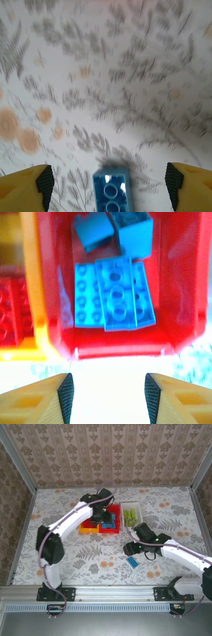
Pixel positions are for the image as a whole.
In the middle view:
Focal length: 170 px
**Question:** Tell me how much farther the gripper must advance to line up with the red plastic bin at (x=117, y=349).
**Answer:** Approx. 71 mm.

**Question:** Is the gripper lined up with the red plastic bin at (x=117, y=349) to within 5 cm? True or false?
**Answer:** true

